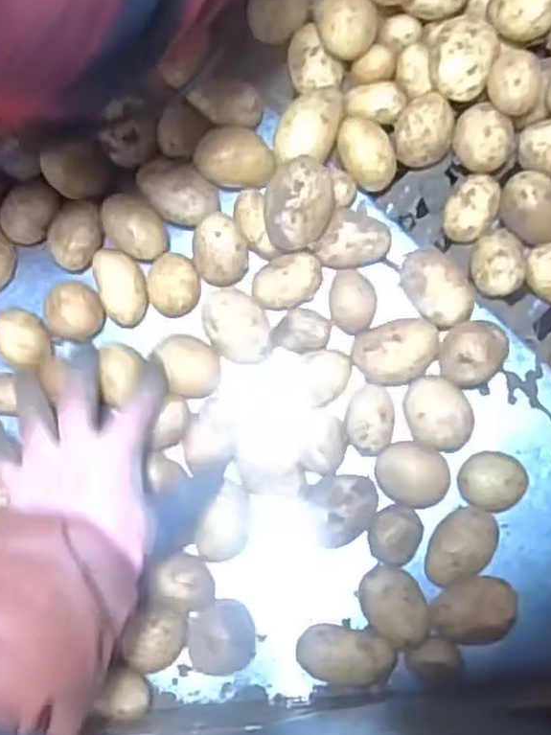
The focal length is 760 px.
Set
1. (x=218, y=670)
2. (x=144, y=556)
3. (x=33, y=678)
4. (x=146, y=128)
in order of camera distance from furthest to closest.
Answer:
(x=146, y=128) → (x=218, y=670) → (x=144, y=556) → (x=33, y=678)

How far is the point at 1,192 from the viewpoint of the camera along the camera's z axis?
55.9cm

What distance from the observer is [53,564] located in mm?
373

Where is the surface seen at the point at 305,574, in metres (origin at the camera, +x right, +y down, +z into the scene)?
(0.021, 0.148, 0.532)

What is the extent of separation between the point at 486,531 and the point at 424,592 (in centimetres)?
6.1

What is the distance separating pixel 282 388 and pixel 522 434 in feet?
0.572

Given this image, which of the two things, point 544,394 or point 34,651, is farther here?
point 544,394

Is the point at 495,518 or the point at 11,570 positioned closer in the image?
the point at 11,570

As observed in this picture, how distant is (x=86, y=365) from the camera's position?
0.510 m

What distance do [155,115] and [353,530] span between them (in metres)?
0.328

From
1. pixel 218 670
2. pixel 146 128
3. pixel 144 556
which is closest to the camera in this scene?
pixel 144 556

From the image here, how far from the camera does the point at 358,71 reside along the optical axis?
1.812 feet

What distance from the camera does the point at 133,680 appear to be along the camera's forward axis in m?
0.492

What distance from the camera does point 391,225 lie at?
1.851 feet

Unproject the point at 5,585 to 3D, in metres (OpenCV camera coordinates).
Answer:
(-0.130, 0.105, 0.357)

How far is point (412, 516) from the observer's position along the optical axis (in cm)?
51.8

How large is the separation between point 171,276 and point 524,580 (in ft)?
1.065

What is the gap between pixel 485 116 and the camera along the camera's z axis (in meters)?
0.518

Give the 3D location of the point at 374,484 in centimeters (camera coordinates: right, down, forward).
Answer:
(6.8, 8.1, 52.0)

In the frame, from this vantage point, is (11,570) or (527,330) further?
(527,330)

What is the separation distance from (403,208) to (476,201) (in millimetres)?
58

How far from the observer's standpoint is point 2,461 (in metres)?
0.488

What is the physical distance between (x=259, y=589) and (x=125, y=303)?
0.226 metres
